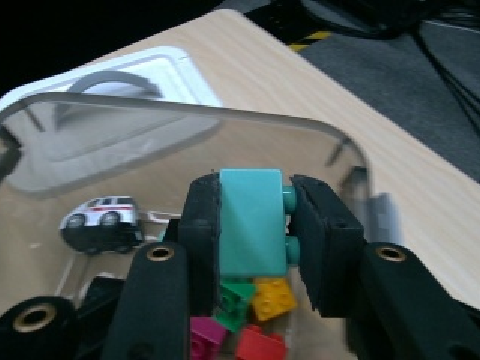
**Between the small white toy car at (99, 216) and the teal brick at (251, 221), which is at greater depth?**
the small white toy car

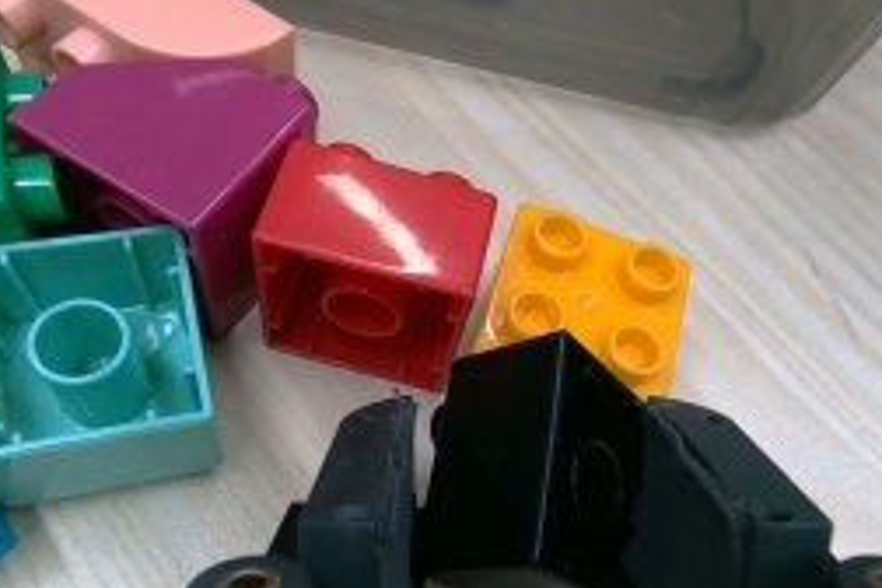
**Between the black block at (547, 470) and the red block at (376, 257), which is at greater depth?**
the red block

